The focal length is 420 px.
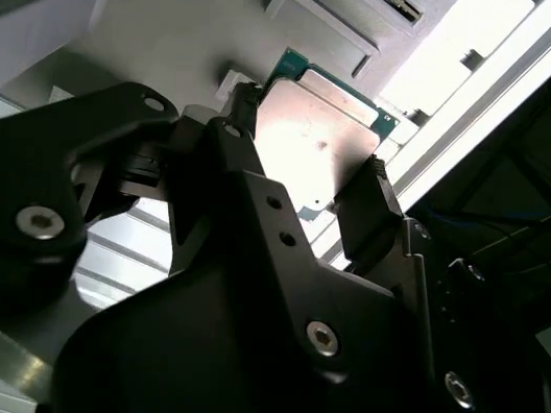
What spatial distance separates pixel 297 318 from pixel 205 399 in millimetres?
19

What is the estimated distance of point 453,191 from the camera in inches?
48.14

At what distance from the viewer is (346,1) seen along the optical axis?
199mm

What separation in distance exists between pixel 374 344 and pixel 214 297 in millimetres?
34

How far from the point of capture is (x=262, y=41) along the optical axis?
0.691 ft

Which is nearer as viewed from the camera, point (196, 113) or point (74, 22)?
point (196, 113)

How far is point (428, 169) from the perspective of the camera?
261 millimetres

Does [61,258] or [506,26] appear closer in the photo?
[61,258]

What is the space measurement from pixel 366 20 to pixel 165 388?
0.197 metres

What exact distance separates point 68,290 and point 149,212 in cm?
22.6

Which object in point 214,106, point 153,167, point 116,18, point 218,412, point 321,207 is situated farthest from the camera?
point 214,106

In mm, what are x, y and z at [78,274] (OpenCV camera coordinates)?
(-156, 54, 326)

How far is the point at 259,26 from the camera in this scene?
8.14 inches

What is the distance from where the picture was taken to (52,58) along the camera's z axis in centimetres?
22.0

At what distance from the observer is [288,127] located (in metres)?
0.144

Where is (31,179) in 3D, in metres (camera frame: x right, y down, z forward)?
(-0.041, -0.004, 0.069)

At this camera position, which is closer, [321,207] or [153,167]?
[153,167]

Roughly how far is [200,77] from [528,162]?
1.192 meters

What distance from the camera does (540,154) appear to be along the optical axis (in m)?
1.140

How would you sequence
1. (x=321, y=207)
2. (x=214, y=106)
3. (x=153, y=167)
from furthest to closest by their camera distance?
(x=214, y=106)
(x=321, y=207)
(x=153, y=167)

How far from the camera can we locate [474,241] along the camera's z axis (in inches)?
52.94

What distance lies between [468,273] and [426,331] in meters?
0.044

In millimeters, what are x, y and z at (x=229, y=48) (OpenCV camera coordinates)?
(-24, -81, 214)
